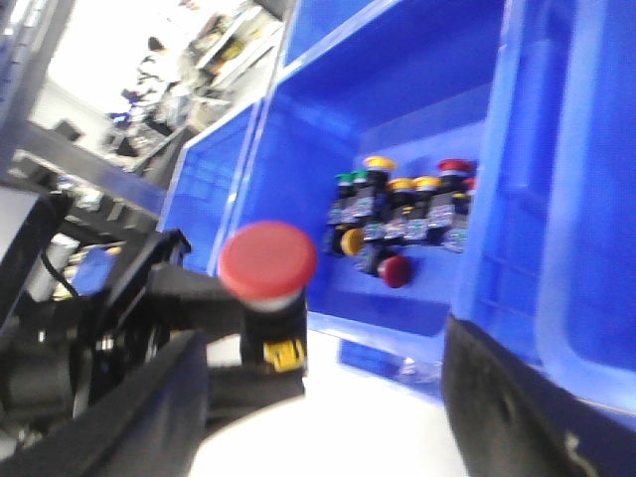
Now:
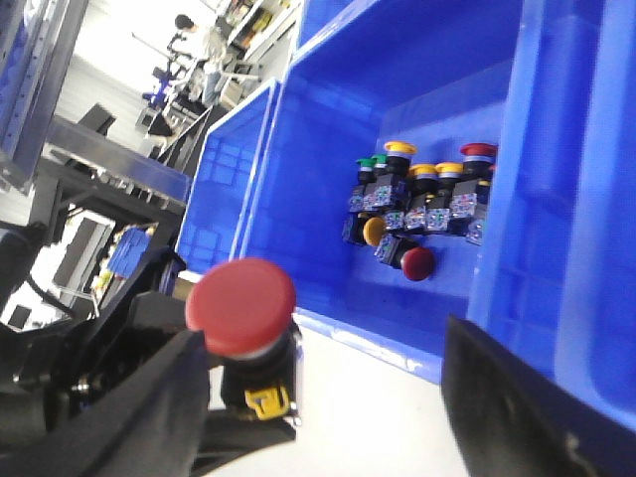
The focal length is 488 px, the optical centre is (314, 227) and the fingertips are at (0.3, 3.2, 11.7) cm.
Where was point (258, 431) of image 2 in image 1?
[273, 385]
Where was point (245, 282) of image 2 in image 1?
[272, 240]
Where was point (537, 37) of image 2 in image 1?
[516, 54]
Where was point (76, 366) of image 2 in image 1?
[99, 326]
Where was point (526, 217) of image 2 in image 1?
[505, 213]
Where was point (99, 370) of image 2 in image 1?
[123, 328]
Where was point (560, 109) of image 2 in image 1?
[535, 119]
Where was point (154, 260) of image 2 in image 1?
[165, 239]
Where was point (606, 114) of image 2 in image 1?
[577, 120]
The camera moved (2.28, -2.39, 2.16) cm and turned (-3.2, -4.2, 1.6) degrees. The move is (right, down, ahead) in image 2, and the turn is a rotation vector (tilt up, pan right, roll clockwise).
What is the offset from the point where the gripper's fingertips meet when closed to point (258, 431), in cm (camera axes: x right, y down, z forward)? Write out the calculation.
Match in image 1: (273, 385)
Lens distortion: small
Corrected for the turn = (273, 385) rotated by (3.2, 4.2, -1.6) degrees = (313, 356)
Shift in y = 356 - 431 = -75 px
Pixels from centre = 356 - 227 = 129 px
Depth = (focal length × move down - pixels from centre × move ahead) / shift = (488 × (-2.39) - 129 × 2.16) / (-75) = (-1166.32 - 278.64) / (-75) = -1444.96 / (-75) = 19.3 cm
Right of the camera = (x - centre x) × depth / focal length = (258 - 314) × 19.3 / 488 = -2.2 cm
Down from the camera = (y - centre y) × depth / focal length = (431 - 227) × 19.3 / 488 = 8.1 cm
Offset = (right, down, depth) - fingertips = (-2.2, 8.1, 19.3) - (0.3, 3.2, 11.7) = (-2.5, 4.9, 7.6) cm
Between the fingers? no
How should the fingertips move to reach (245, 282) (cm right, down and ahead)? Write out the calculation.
Match in image 1: (272, 240)
Lens distortion: small
Corrected for the turn = (272, 240) rotated by (3.2, 4.2, -1.6) degrees = (308, 213)
Shift in y = 213 - 282 = -69 px
Pixels from centre = 213 - 227 = -14 px
Depth = (focal length × move down - pixels from centre × move ahead) / shift = (488 × (-2.39) - (-14) × 2.16) / (-69) = (-1166.32 - (-30.24)) / (-69) = -1136.08 / (-69) = 16.5 cm
Right of the camera = (x - centre x) × depth / focal length = (245 - 314) × 16.5 / 488 = -2.3 cm
Down from the camera = (y - centre y) × depth / focal length = (282 - 227) × 16.5 / 488 = 1.9 cm
Offset = (right, down, depth) - fingertips = (-2.3, 1.9, 16.5) - (0.3, 3.2, 11.7) = (-2.6, -1.3, 4.8) cm
Between the fingers? no
